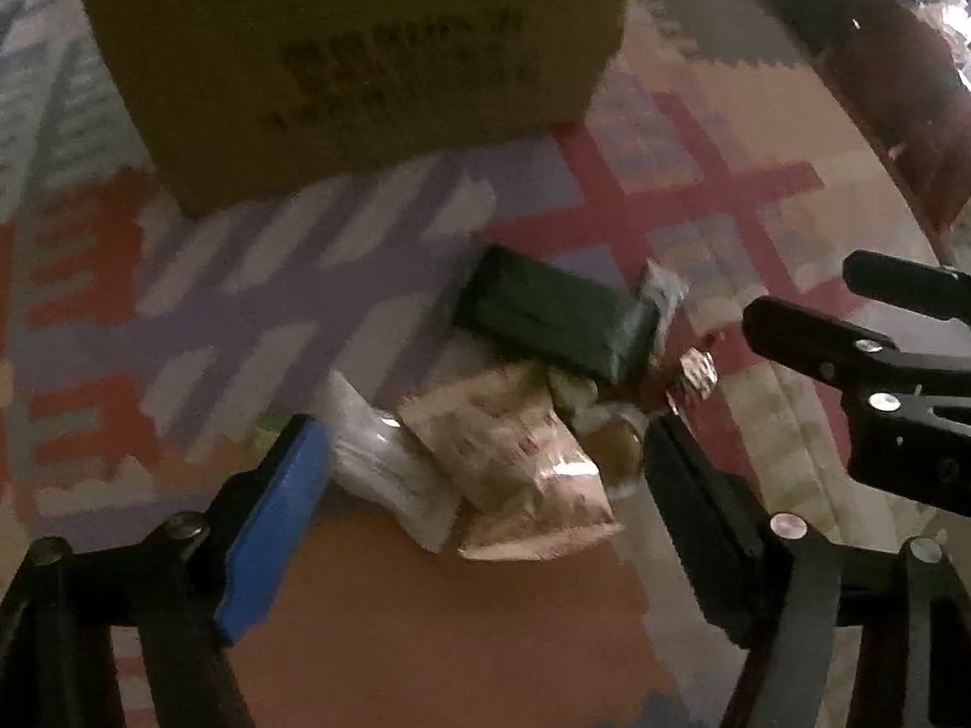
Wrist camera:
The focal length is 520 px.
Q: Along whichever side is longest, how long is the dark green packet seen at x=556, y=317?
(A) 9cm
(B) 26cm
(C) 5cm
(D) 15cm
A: A
